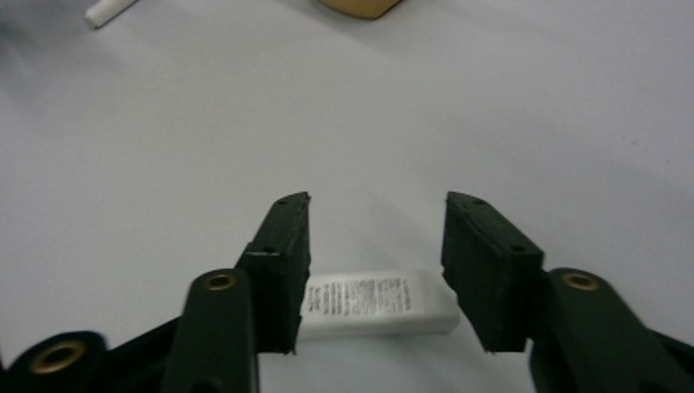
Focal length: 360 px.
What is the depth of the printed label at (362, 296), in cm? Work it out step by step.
Physical size ~ 1.3 cm
Edges: (362, 275), (362, 315)
Apparent size = 315 - 275 = 40 px
Distance from the camera = focal length * physical size / apparent size = 360 * 1.3 / 40 = 11.7 cm
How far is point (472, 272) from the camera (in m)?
0.083
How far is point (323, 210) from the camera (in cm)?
16.6
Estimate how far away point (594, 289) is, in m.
0.065
